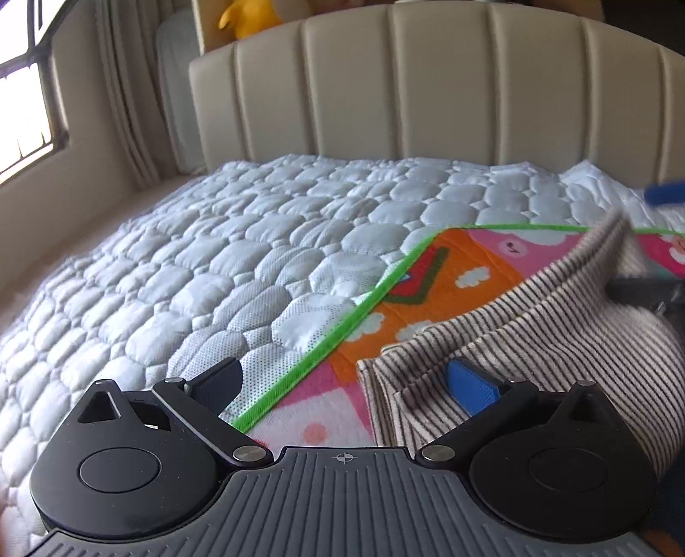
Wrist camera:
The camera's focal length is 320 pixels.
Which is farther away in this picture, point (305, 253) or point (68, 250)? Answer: Point (68, 250)
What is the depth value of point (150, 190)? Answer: 120.8 centimetres
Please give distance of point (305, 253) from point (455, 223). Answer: 18.0 centimetres
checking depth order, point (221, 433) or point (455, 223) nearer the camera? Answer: Point (221, 433)
